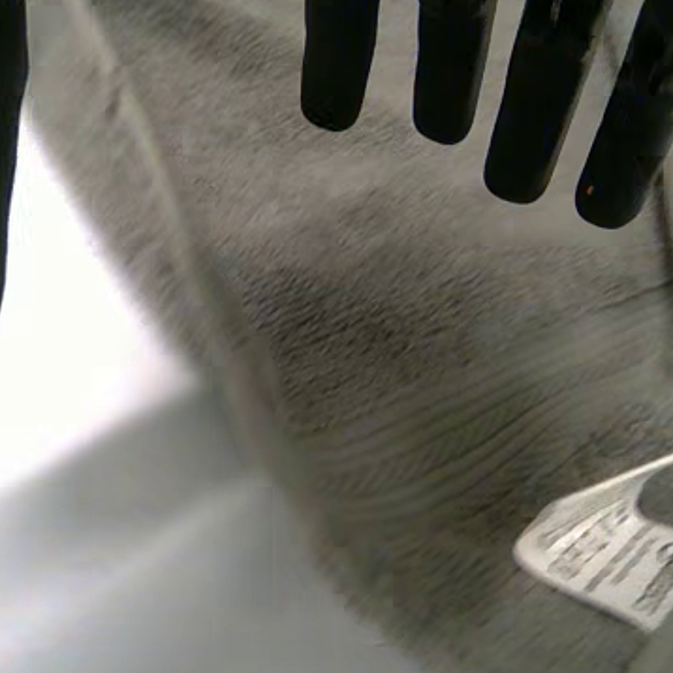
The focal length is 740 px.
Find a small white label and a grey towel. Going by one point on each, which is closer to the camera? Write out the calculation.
Small white label: pixel (593, 547), depth ≈ 18.7 cm
Grey towel: pixel (438, 356), depth ≈ 21.3 cm
Comparison: 18.7 < 21.3
Answer: small white label
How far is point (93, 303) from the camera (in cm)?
19.3
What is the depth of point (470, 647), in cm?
16.5
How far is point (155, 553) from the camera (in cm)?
16.0
